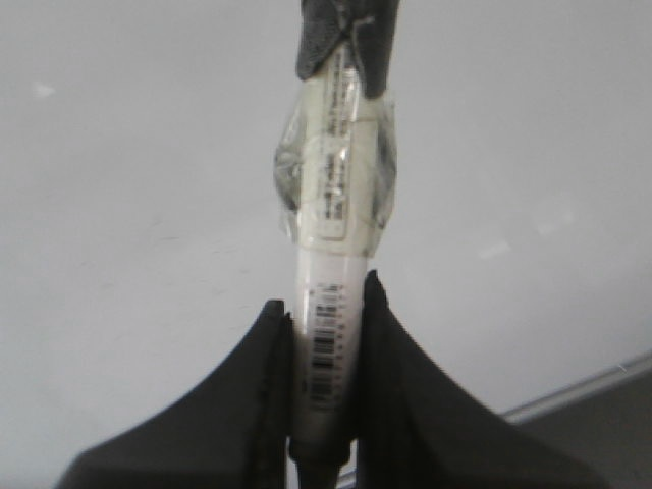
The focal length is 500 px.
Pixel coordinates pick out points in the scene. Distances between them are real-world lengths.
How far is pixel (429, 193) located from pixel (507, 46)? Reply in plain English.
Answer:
The real-world distance between pixel (429, 193) and pixel (507, 46) is approximately 10.0 cm.
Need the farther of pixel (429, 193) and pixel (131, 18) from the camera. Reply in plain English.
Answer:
Comparing pixel (131, 18) and pixel (429, 193), the more distant object is pixel (429, 193).
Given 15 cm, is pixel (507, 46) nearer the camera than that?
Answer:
no
